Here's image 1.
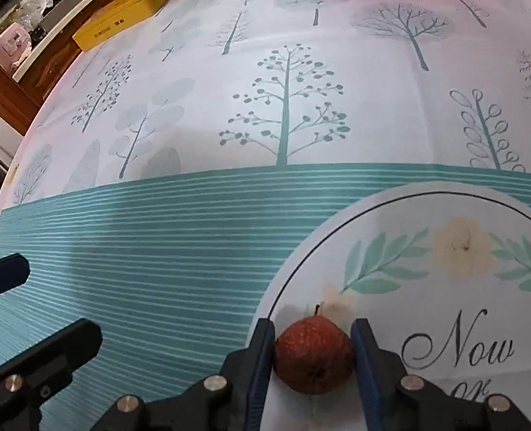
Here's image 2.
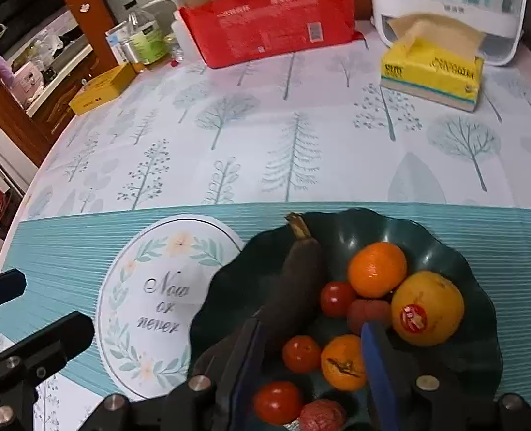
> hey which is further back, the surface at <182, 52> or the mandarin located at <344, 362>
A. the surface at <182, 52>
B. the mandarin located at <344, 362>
A.
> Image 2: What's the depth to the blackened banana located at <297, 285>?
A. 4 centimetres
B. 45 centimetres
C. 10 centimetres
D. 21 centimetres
D.
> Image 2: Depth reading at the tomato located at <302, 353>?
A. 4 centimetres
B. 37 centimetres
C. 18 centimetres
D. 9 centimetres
C.
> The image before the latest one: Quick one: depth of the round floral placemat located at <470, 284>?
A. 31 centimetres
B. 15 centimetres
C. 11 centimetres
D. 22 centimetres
C.
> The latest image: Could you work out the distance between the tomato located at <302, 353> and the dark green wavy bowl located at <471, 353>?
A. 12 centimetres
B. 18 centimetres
A.
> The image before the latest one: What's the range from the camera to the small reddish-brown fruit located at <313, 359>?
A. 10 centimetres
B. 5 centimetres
A.
